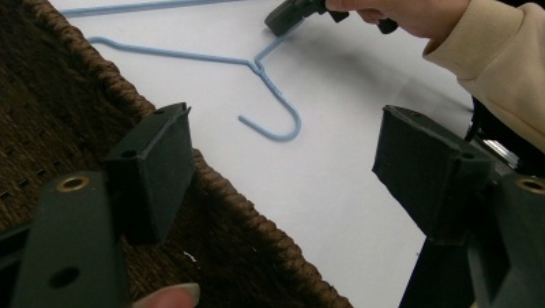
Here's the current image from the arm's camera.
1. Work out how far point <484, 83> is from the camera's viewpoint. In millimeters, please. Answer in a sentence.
The z-distance from the camera to point <484, 83> is 323 mm.
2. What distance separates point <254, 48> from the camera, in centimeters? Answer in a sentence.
Looking through the camera, point <254, 48> is about 33.3 cm away.
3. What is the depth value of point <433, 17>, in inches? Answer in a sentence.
The distance from the camera to point <433, 17> is 11.8 in.
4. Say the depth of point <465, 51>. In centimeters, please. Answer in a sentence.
The range from the camera to point <465, 51> is 31.1 cm.
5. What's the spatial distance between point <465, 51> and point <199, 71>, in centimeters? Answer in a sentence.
The vector from point <465, 51> to point <199, 71> has a length of 27.7 cm.
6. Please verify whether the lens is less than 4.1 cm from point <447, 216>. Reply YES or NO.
NO
